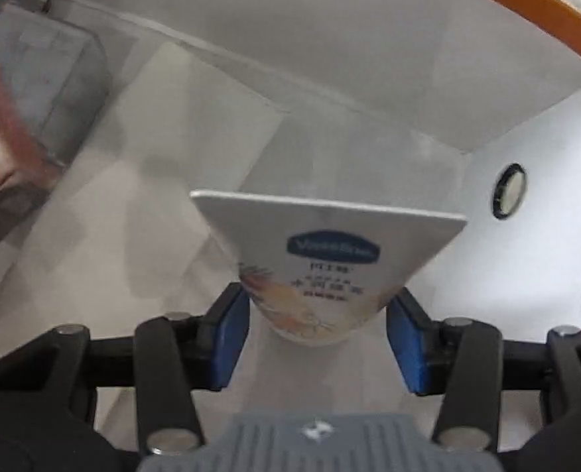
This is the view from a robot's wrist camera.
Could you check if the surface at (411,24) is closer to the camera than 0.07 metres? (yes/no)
no

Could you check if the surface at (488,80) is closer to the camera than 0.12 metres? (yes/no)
no

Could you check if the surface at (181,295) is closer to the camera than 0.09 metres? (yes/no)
no

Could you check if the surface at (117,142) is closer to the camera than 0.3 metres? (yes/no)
yes

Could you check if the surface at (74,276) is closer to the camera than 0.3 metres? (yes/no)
yes

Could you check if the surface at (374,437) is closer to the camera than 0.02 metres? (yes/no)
no

